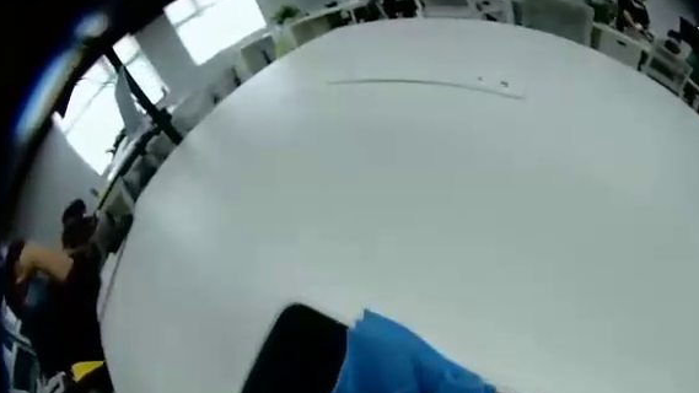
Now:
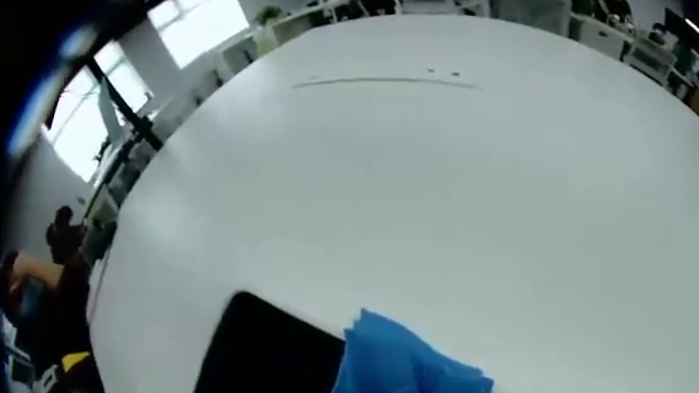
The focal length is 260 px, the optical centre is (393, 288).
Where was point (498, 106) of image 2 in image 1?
[526, 116]
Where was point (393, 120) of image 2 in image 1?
[426, 125]
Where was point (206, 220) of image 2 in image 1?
[226, 218]
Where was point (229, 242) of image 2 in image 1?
[253, 242]
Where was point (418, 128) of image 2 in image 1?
[452, 134]
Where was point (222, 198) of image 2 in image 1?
[244, 195]
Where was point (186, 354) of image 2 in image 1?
[202, 359]
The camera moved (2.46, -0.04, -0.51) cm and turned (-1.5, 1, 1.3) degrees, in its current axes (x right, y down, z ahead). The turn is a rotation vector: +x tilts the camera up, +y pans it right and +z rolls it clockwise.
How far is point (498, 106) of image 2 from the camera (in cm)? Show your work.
In image 1: (526, 116)
Lens distortion: too large to triangulate
Depth: about 21.2 cm
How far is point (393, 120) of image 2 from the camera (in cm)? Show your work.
In image 1: (426, 125)
Lens distortion: too large to triangulate
Depth: about 22.0 cm
